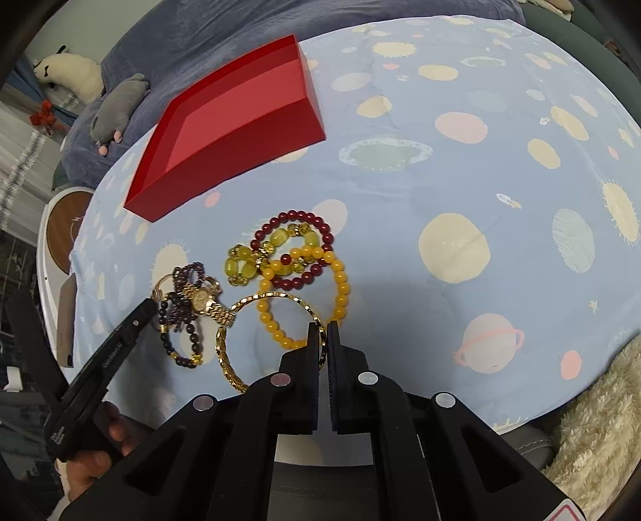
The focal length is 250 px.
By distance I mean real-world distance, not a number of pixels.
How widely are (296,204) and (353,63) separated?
0.748ft

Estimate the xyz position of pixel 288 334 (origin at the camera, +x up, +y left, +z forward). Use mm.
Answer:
(-42, 22, 156)

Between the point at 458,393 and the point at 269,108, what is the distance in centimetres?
32.5

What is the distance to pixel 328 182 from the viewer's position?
0.182 metres

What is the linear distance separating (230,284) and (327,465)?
14.7cm

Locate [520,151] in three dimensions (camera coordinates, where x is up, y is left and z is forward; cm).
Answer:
(9.6, -16.0, 13.5)

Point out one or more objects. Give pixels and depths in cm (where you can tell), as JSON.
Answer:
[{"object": "orange bead bracelet", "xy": [341, 287]}, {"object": "purple bead strands", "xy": [180, 317]}, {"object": "gold chain-link bracelet", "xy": [255, 298]}, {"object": "gold watch", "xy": [201, 298], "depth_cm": 17.9}, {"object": "dark red bead bracelet", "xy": [320, 225]}, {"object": "yellow-green bead bracelet", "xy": [255, 259]}]

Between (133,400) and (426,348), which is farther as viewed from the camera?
(133,400)

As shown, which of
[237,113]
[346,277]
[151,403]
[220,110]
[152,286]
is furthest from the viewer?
[220,110]

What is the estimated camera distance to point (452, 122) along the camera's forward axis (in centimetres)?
16.3

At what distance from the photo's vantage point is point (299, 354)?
0.301ft

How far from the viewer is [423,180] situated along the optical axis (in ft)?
0.514

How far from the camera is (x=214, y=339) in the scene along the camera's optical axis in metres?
0.174

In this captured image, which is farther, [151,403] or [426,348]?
[151,403]

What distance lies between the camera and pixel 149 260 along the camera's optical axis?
236 mm

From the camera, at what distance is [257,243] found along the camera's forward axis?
0.184 meters

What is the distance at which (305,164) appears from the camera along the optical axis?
19.6 centimetres

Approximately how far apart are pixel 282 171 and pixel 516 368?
22.6 centimetres
